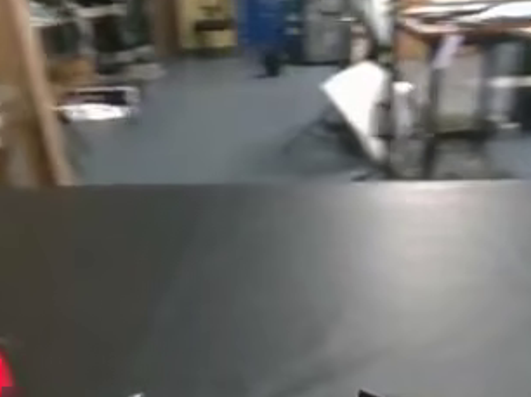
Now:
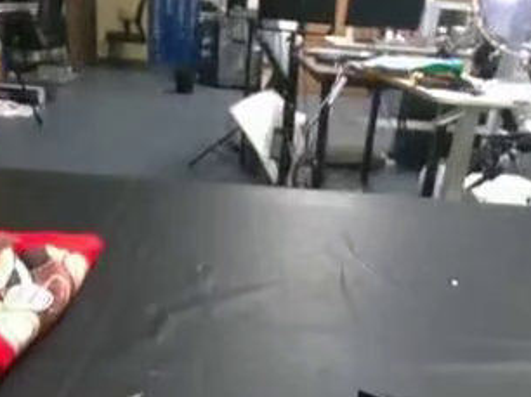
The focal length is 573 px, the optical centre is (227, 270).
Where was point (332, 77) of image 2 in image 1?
[438, 37]
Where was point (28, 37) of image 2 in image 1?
[115, 38]
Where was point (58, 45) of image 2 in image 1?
[145, 43]
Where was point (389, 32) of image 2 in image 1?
out of view
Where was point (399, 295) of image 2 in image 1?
out of view
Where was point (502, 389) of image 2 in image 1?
out of view
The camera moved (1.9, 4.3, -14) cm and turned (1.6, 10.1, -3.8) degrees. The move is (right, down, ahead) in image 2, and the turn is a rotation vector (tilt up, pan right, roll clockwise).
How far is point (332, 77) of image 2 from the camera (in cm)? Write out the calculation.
In image 1: (438, 37)
Lens distortion: small
Without the rotation = (438, 37) rotated by (-1.6, -10.1, 3.8) degrees = (341, 77)
Disparity in x = 341 − 332 = 9 px, too small to triangulate
Depth by eye ≈ 218.1 cm
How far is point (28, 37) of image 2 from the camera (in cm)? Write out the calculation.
In image 1: (115, 38)
Lens distortion: small
Without the rotation = (115, 38) rotated by (-1.6, -10.1, 3.8) degrees = (23, 35)
Disparity in x = 23 − 28 = -5 px, too small to triangulate
Depth by eye ≈ 566.8 cm
